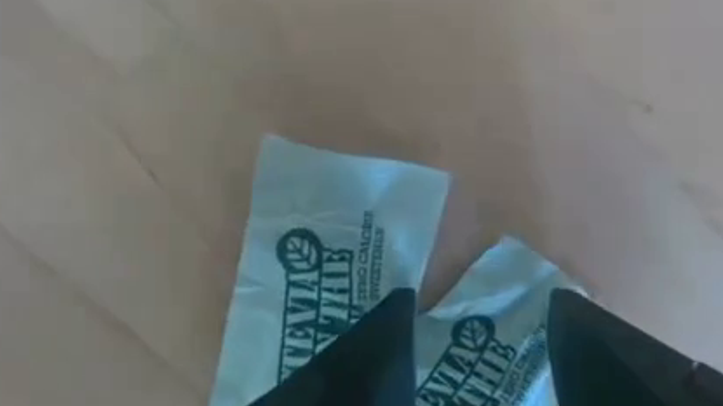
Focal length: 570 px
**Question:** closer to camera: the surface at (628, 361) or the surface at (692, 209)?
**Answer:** The surface at (628, 361)

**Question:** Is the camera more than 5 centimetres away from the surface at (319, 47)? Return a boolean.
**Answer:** True

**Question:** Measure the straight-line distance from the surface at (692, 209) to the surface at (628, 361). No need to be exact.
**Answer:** Around 5 centimetres

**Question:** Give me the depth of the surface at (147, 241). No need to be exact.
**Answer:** Around 11 centimetres

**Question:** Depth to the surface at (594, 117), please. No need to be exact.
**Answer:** Around 10 centimetres

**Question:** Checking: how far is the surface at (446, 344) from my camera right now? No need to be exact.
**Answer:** Around 11 centimetres

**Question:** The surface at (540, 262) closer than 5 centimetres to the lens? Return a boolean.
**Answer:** False

